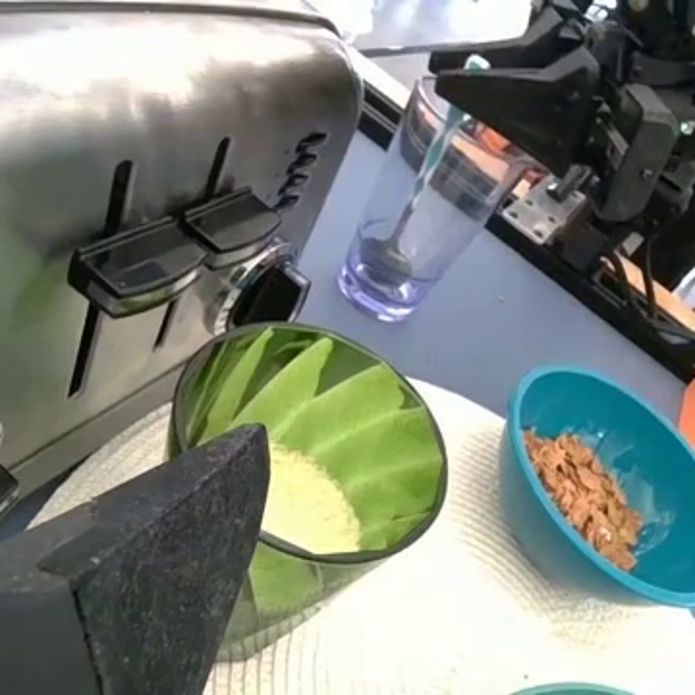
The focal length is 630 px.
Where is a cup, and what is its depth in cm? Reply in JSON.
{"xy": [452, 166], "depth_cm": 36.8}
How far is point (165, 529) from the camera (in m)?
0.073
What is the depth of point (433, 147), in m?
0.364
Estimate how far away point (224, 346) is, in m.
0.201
